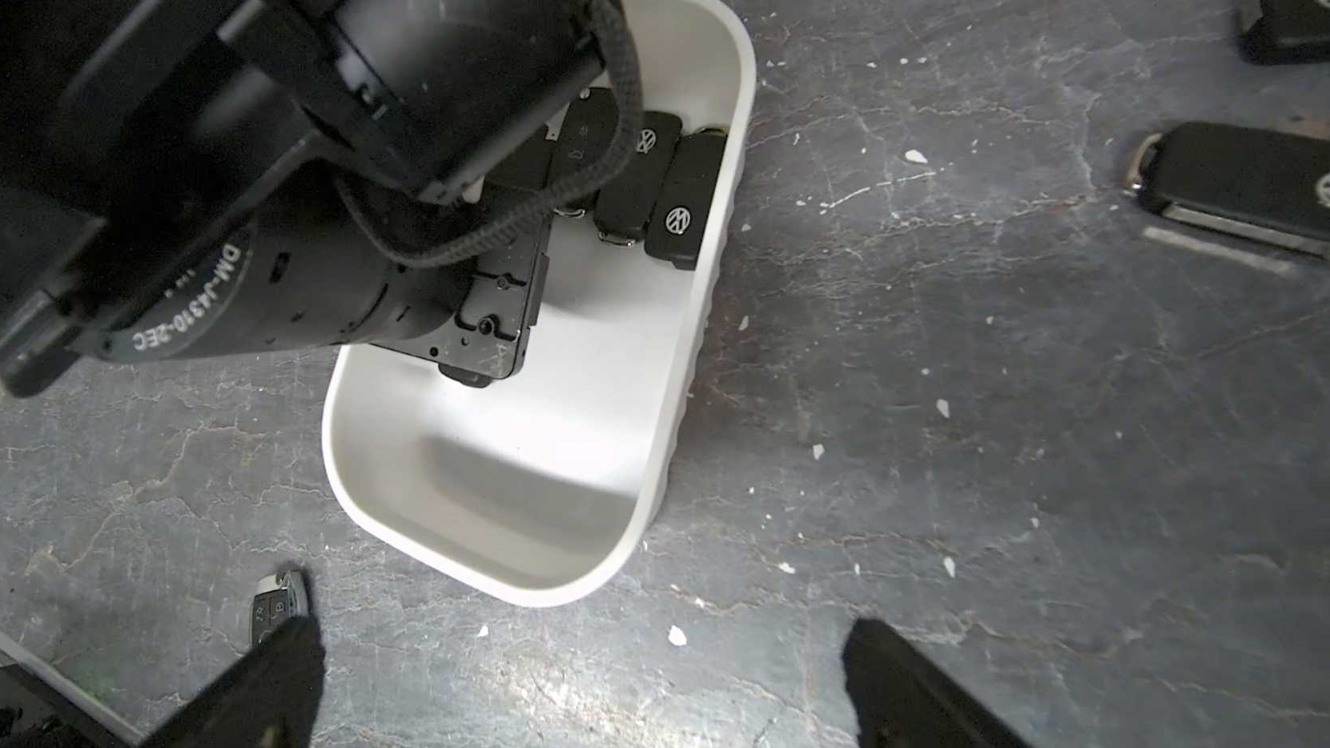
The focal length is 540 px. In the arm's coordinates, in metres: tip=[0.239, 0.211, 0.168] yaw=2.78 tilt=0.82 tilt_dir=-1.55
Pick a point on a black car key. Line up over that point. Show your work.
Black car key: at (1215, 164)
Spot straight below the gripper: (727, 560)
Error right in the picture ~ 0.183 m
Error up in the picture ~ 0.133 m
Picture right, in the arm's axes = (cos(yaw), sin(yaw)) = (cos(2.78), sin(2.78)) = (-0.935, 0.354)
Picture up, in the arm's axes = (-sin(yaw), cos(yaw)) = (-0.354, -0.935)
Move = error right * picture right + error up * picture up = 0.183 * (-0.935, 0.354) + 0.133 * (-0.354, -0.935) = (-0.218, -0.060) m
New position = tip + move = (0.239, 0.211) + (-0.218, -0.060) = (0.021, 0.151) m
Distance to move = sqrt((-0.218)**2 + (-0.060)**2) = 0.226 m
Lined up to begin with (within 0.02 m)? 0.226 >= 0.02, so no
